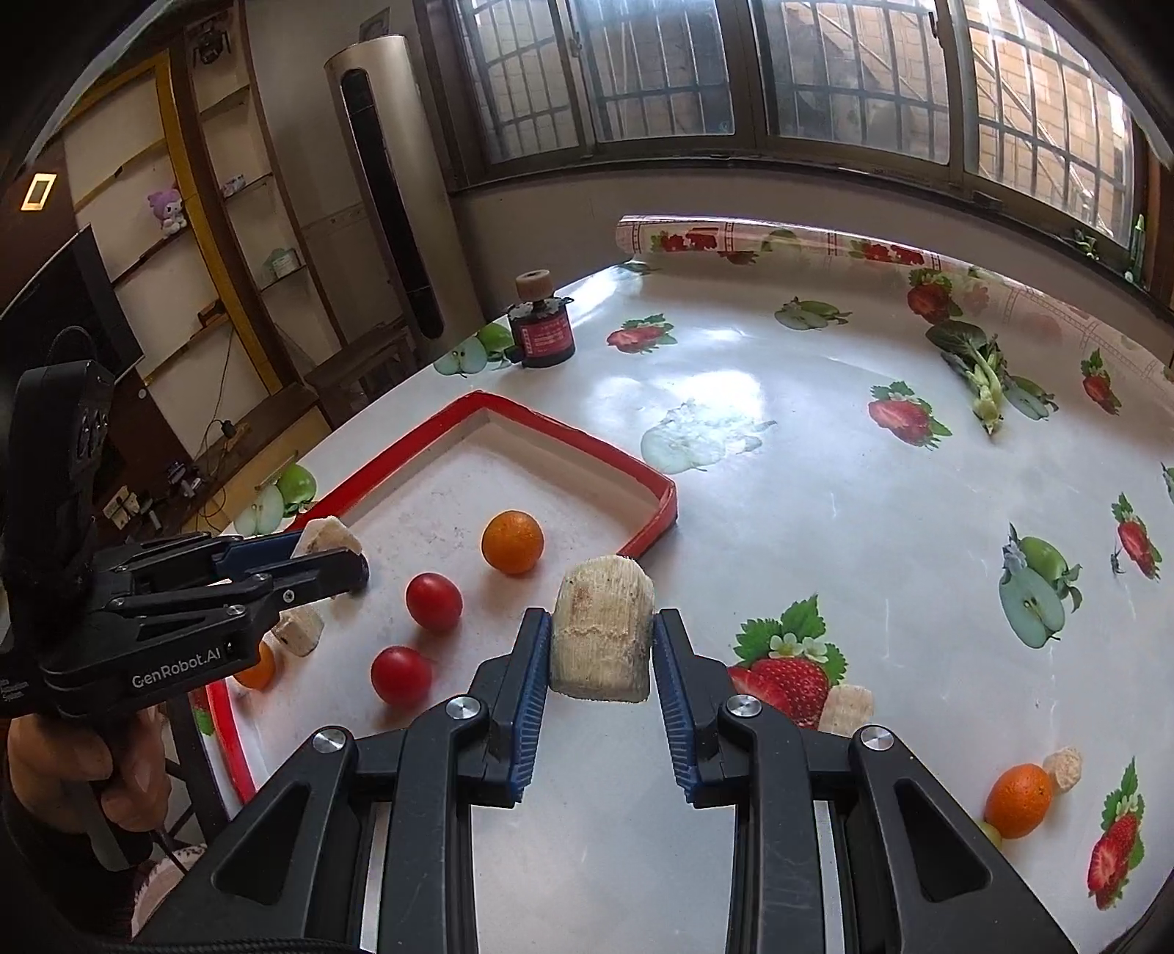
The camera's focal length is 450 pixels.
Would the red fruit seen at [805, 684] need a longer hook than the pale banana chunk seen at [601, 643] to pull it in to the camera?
yes
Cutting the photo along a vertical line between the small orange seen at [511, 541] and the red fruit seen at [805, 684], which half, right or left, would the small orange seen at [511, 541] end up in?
left
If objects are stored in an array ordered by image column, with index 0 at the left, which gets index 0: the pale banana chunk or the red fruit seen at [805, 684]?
the pale banana chunk
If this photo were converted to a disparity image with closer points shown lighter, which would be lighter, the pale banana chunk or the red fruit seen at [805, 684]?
the pale banana chunk
